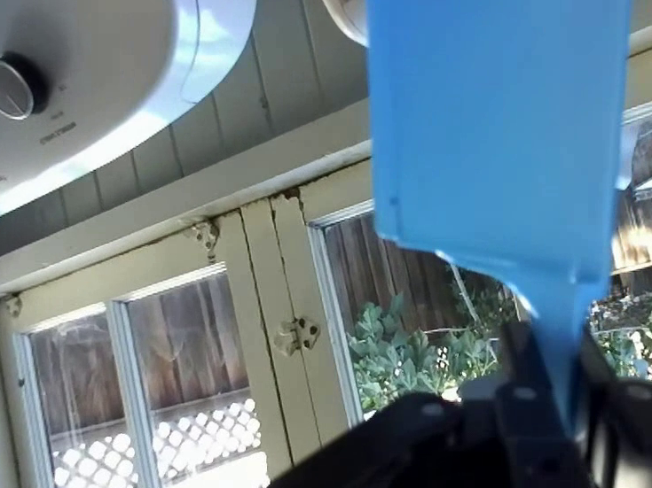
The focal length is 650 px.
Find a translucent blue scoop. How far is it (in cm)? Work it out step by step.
Position in the image: (498, 120)
Opposite edges: (374, 202), (615, 202)
Size in the image = 615 − 374 = 241 px
Real size ≈ 5.4 cm
Distance = focal length × real size / size in the image = 650 × 5.4 / 241 = 14.6 cm
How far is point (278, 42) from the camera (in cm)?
81.8
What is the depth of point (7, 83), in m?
0.550
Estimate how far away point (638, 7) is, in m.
0.580
